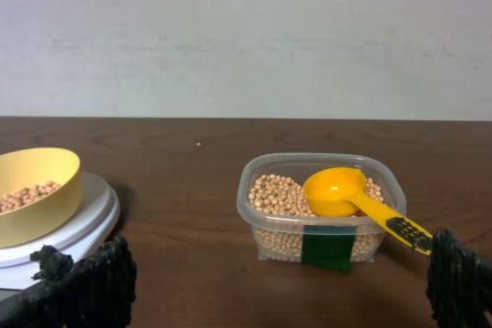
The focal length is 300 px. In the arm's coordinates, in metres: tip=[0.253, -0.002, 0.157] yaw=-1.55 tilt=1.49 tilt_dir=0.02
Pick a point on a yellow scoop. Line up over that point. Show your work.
Yellow scoop: pixel (334, 188)
Going straight down, the gripper lands: below the picture
Gap right in the picture ≈ 0.057 m
Gap up in the picture ≈ 0.180 m
Picture right, in the arm's axes = (cos(yaw), sin(yaw)) = (cos(-1.55), sin(-1.55)) = (0.021, -1.000)
Picture up, in the arm's axes = (-sin(yaw), cos(yaw)) = (1.000, 0.021)
Move = gap right × picture right + gap up × picture up = 0.057 × (0.021, -1.000) + 0.180 × (1.000, 0.021) = (0.181, -0.053) m
Goal = tip + move = (0.253, -0.002) + (0.181, -0.053) = (0.434, -0.055) m
Distance to move = √(0.181² + (-0.053)²) = 0.189 m
Lined up to begin with (within 0.02 m)? 0.189 ≥ 0.02, so no
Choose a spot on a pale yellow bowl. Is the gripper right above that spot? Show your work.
Pale yellow bowl: pixel (20, 169)
Going straight down, the gripper lands: below the picture
Gap right in the picture ≈ -0.285 m
Gap up in the picture ≈ 0.213 m
Picture right, in the arm's axes = (cos(yaw), sin(yaw)) = (cos(-1.55), sin(-1.55)) = (0.021, -1.000)
Picture up, in the arm's axes = (-sin(yaw), cos(yaw)) = (1.000, 0.021)
Move = gap right × picture right + gap up × picture up = -0.285 × (0.021, -1.000) + 0.213 × (1.000, 0.021) = (0.207, 0.289) m
Goal = tip + move = (0.253, -0.002) + (0.207, 0.289) = (0.460, 0.287) m
Distance to move = √(0.207² + 0.289²) = 0.355 m
Lined up (within 0.02 m)? 0.355 ≥ 0.02, so no
